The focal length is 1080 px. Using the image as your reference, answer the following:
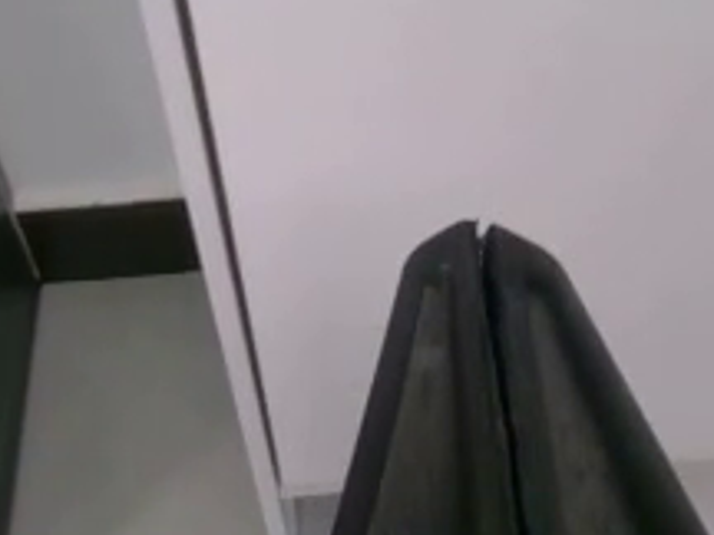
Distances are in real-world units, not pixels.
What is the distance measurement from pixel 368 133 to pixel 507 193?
0.148 ft

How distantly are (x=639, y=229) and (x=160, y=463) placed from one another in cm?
30.9

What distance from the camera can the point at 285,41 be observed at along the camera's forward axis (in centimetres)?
25.5

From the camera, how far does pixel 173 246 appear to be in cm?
60.6

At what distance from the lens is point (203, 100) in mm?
272

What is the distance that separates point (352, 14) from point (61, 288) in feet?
1.303

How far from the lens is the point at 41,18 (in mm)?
501

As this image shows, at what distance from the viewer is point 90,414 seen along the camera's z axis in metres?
0.558

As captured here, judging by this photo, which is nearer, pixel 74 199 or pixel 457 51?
pixel 457 51

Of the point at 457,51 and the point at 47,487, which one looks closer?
the point at 457,51

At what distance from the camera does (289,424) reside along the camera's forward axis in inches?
14.90

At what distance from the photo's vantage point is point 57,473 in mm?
538

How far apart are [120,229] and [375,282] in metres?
0.300

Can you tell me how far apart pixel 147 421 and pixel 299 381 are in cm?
21.7

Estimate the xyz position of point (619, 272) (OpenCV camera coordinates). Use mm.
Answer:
(80, 2, 328)

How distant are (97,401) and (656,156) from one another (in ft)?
1.180

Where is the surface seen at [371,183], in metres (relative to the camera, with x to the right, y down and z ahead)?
(0.004, -0.022, 0.293)

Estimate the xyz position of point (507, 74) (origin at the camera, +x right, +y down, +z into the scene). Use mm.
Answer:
(37, -47, 267)

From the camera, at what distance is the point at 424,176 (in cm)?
29.2

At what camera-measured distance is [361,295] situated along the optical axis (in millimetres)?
328
